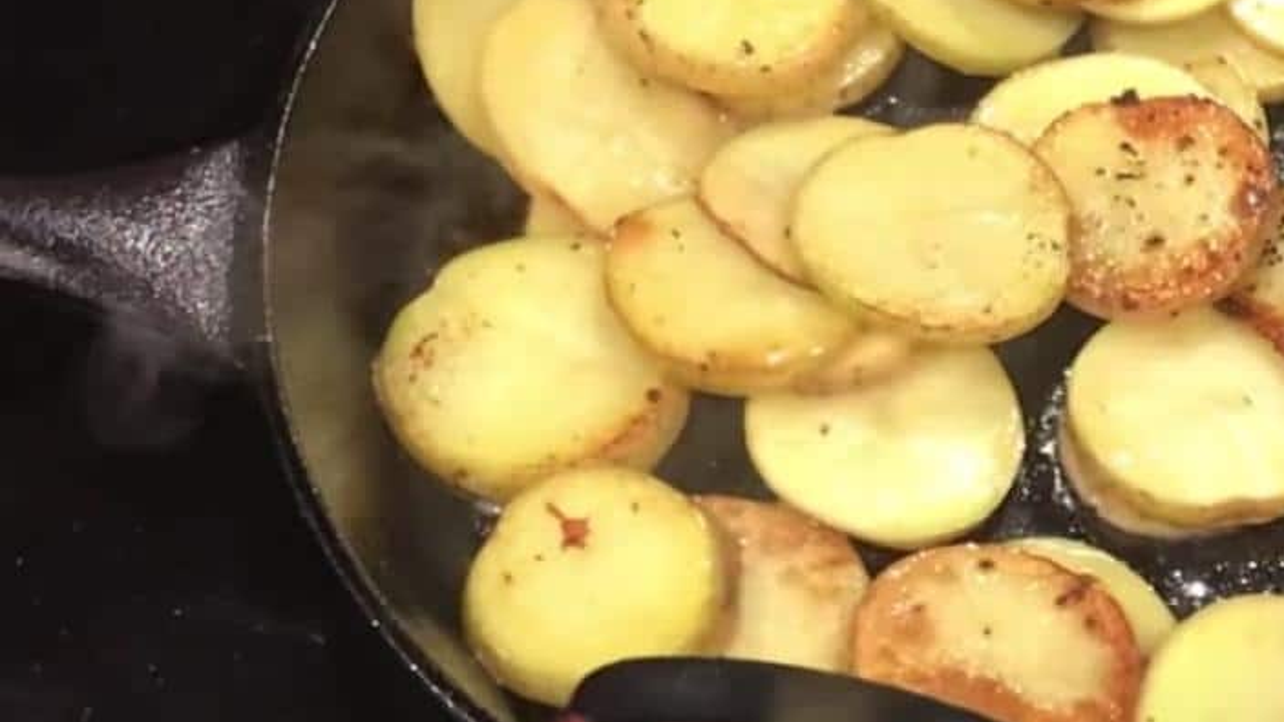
(1) Could you estimate how far point (1270, 658) is from the camera? Measure in m.
Solution: approximately 0.578 m
(2) How far back from the lens is point (550, 21)? Measure in m.
Solution: approximately 0.635 m
(3) Tell me the distance from the viewpoint to the golden brown potato slice @ (523, 370). Measure in m.
Solution: approximately 0.602 m
(4) What's the range from the camera to point (1213, 57)? Measure in m.
Solution: approximately 0.648 m
(5) Measure how far point (550, 21) and the golden brown potato slice @ (523, 370) are from each other. Measure in m.
Solution: approximately 0.075 m
(6) camera to point (1146, 324) distance pls
Measure in m.
Solution: approximately 0.615 m
